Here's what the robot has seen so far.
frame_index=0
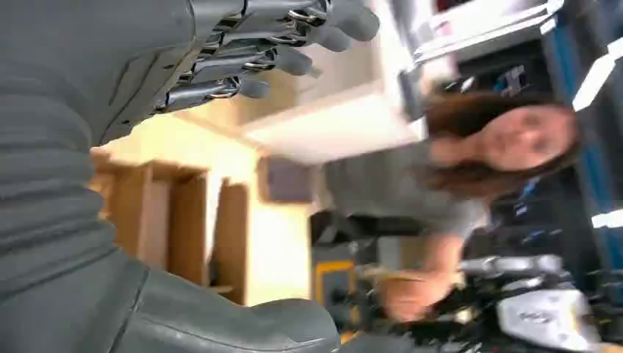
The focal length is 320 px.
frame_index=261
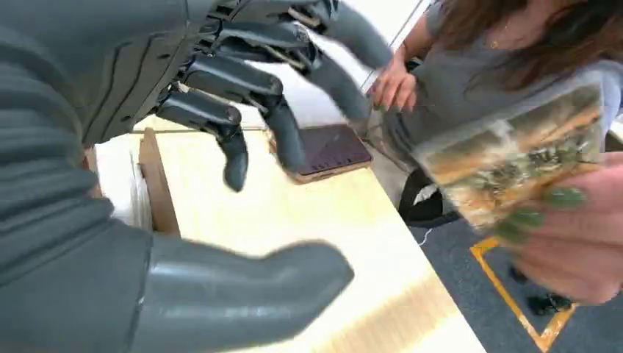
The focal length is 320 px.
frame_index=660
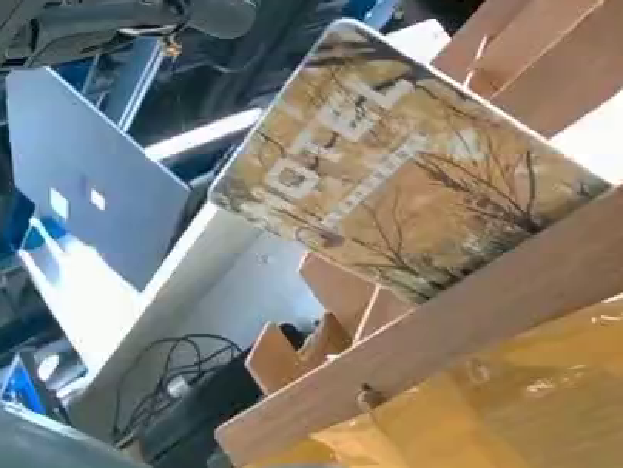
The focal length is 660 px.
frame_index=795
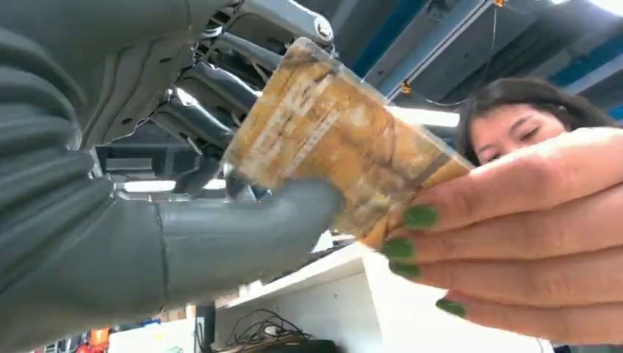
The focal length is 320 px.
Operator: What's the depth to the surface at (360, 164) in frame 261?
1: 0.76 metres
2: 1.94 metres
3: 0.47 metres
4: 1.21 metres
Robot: 3
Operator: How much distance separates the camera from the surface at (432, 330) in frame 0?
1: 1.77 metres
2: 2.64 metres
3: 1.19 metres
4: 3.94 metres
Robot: 1
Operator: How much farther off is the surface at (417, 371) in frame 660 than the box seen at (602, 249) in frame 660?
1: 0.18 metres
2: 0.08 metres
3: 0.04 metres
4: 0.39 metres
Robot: 3
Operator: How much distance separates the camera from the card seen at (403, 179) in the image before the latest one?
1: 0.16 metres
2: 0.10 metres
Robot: 2
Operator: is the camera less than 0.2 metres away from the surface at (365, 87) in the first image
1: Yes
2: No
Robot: 2
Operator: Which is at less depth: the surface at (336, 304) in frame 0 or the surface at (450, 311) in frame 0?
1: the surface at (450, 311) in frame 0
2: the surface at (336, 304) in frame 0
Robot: 1
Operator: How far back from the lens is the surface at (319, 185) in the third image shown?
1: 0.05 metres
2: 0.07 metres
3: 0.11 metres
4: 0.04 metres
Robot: 3
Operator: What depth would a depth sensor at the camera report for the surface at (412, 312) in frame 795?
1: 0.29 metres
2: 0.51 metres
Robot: 1
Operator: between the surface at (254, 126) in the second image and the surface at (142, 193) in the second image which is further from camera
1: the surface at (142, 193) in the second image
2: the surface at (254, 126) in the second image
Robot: 2
